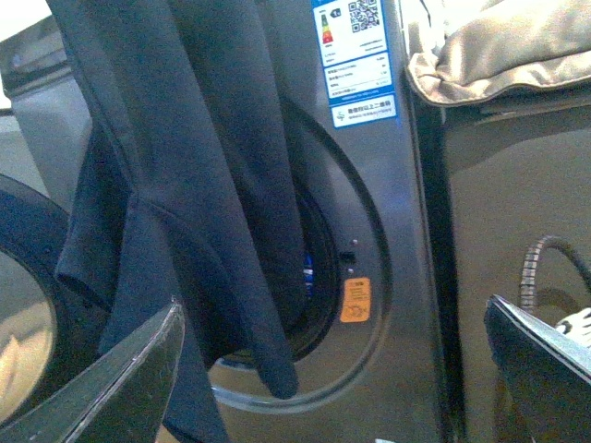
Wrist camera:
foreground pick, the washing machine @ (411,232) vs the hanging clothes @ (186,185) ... The hanging clothes.
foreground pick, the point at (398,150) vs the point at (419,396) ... The point at (398,150).
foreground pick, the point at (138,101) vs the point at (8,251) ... The point at (138,101).
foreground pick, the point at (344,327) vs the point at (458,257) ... The point at (458,257).
